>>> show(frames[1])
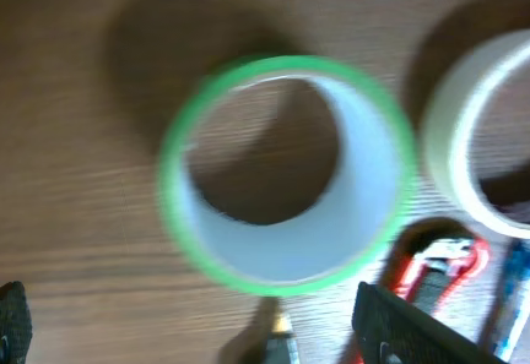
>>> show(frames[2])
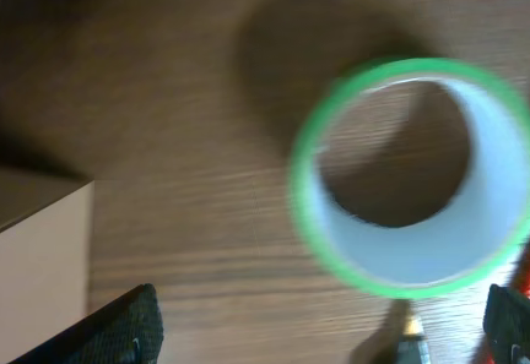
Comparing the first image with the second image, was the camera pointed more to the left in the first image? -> no
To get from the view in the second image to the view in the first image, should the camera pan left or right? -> right
